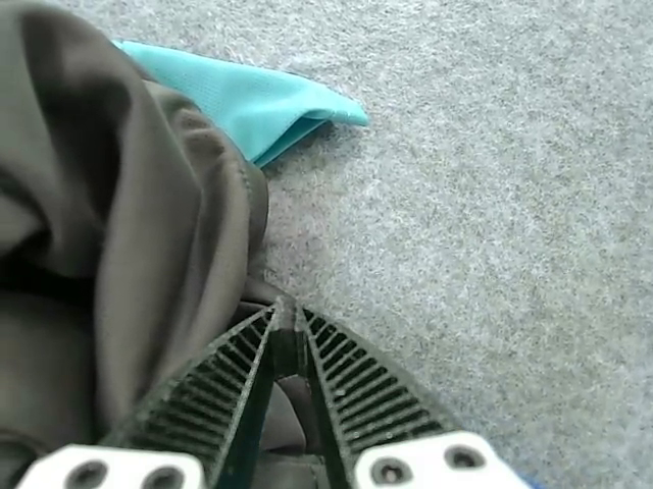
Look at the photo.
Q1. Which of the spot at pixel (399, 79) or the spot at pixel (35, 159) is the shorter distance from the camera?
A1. spot at pixel (35, 159)

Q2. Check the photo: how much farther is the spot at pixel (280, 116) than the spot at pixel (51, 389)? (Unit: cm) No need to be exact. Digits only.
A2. 8

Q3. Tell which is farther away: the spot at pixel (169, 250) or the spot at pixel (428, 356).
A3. spot at pixel (428, 356)

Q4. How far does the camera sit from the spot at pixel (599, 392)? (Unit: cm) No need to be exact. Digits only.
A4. 17

